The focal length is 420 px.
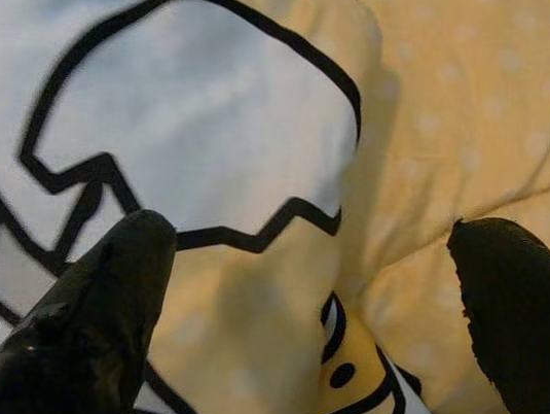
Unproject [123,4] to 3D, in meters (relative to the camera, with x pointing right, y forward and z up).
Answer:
(-0.052, 0.143, 0.070)

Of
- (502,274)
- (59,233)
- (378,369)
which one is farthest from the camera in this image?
(378,369)

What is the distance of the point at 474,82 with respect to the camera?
201mm

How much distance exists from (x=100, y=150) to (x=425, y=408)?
16.9cm

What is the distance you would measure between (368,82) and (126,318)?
154 millimetres

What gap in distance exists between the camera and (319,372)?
6.94 inches

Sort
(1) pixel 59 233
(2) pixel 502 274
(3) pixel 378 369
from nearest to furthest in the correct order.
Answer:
1. (2) pixel 502 274
2. (1) pixel 59 233
3. (3) pixel 378 369

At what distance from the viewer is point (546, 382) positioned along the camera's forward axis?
68 millimetres

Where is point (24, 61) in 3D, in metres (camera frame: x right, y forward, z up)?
(-0.081, 0.134, 0.047)

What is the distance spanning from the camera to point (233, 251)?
14.4cm

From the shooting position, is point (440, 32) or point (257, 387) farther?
point (440, 32)

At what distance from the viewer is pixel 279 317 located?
150 millimetres

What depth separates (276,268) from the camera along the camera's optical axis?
150mm

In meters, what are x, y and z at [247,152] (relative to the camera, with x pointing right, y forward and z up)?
(-0.010, 0.148, 0.019)

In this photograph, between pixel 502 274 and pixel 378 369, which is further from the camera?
pixel 378 369

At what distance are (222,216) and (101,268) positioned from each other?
0.069 meters

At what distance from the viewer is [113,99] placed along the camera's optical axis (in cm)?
14.0

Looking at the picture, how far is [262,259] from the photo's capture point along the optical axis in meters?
0.148

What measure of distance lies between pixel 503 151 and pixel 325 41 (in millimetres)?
98

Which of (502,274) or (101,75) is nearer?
(502,274)

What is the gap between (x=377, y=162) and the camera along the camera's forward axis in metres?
0.190

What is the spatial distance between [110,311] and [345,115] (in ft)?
0.391
